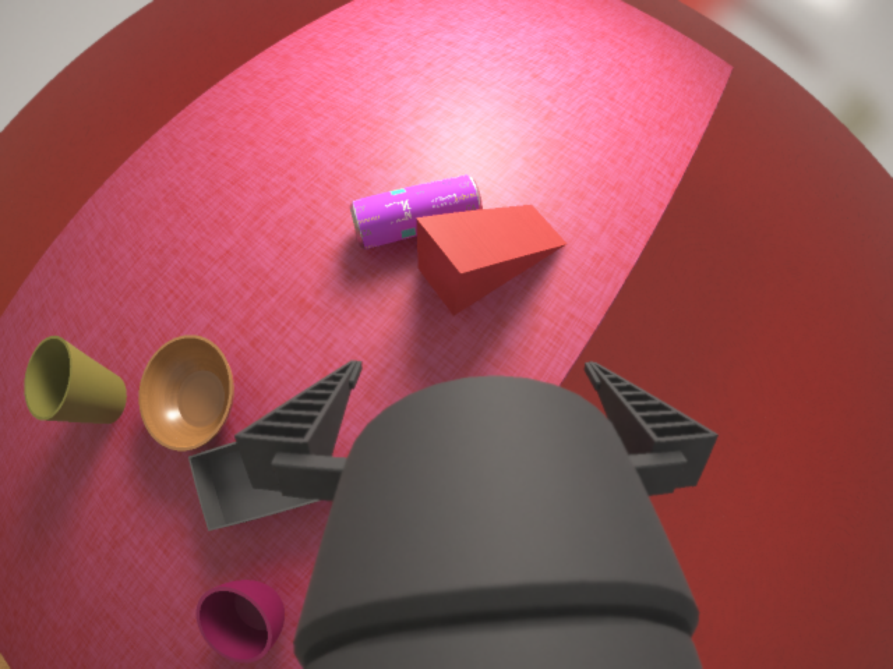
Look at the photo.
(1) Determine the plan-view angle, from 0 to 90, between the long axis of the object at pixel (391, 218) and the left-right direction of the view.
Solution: 18°
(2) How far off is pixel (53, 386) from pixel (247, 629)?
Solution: 326 millimeters
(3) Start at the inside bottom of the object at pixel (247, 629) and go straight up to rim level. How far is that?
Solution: 59 millimeters
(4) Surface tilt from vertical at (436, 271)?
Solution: 0°
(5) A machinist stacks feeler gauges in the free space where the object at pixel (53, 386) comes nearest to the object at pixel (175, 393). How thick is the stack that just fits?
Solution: 48 millimeters
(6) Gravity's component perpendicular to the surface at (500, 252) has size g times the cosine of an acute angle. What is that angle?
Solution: 31°
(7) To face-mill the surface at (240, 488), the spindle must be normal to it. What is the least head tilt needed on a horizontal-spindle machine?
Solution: 90°
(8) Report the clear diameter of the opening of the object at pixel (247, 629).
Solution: 66 millimeters
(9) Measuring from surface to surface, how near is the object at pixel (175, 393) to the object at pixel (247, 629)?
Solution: 126 millimeters
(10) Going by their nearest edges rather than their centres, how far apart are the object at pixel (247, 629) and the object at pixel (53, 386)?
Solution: 213 millimeters
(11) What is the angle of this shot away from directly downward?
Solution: 19°
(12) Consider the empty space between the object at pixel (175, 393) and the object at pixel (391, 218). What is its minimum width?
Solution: 174 millimeters
